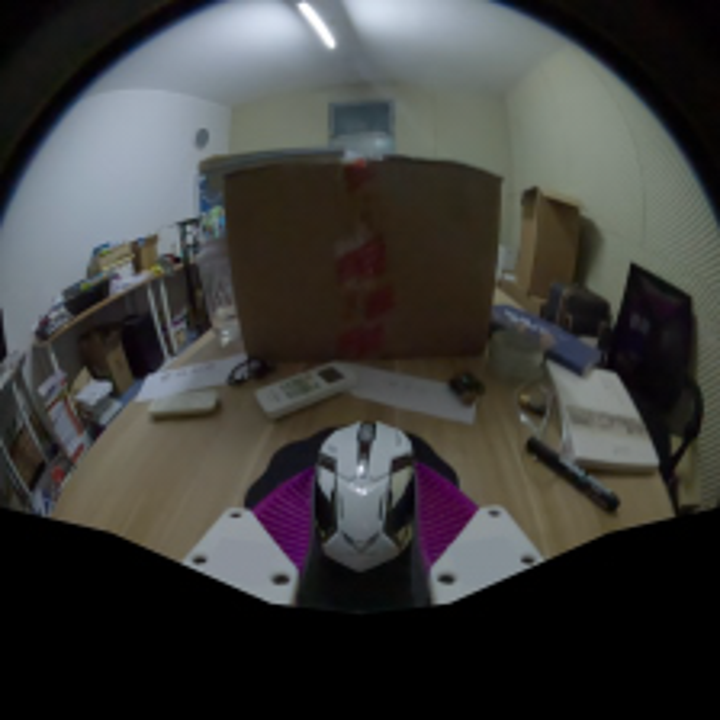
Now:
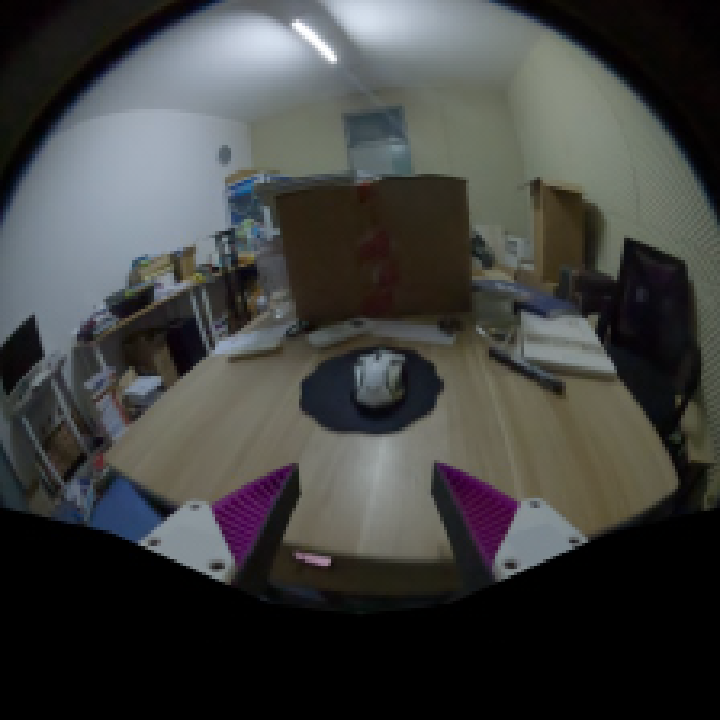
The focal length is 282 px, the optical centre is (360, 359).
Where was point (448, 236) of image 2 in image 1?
[470, 253]
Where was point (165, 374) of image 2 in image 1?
[119, 376]
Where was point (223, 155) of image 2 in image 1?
[200, 139]
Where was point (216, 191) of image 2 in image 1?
[188, 176]
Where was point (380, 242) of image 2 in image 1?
[373, 253]
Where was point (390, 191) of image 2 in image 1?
[396, 177]
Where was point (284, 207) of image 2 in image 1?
[234, 191]
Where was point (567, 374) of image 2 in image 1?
[614, 474]
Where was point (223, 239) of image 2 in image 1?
[187, 228]
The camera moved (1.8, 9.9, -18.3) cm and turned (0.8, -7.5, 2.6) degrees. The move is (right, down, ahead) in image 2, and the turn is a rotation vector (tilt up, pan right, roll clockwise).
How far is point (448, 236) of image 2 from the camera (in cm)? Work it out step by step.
Match in image 1: (470, 253)
Lens distortion: too large to triangulate
Estimated depth ≈ 53.2 cm
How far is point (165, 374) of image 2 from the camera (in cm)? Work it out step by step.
Match in image 1: (119, 376)
Lens distortion: too large to triangulate
Estimated depth ≈ 182.2 cm
